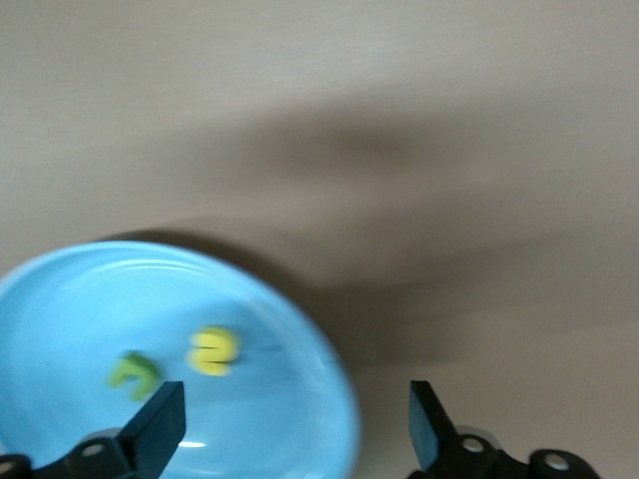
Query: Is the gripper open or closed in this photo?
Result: Open
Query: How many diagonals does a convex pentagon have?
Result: Five
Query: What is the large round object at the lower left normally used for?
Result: Serving or holding food
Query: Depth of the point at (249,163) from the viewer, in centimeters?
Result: 17.2 centimetres
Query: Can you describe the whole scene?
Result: A blue plate sits on a plain, pale greyish-beige surface, with a small green piece and a small yellow piece shaped like characters lying on it. Two black gripper fingers reach in from the bottom edge, and soft shadows fall across the surface. The picture is somewhat blurry.
